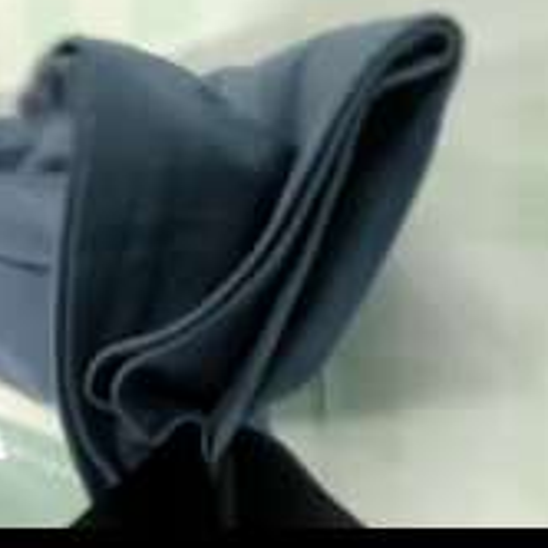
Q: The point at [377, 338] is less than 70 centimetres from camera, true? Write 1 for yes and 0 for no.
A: 1
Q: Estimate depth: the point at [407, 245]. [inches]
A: 9.7 inches
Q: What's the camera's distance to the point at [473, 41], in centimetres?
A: 21.7 centimetres
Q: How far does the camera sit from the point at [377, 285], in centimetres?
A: 25.7 centimetres
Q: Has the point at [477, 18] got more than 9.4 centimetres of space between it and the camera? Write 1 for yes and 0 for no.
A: 1
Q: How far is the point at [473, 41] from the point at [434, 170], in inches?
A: 1.5 inches
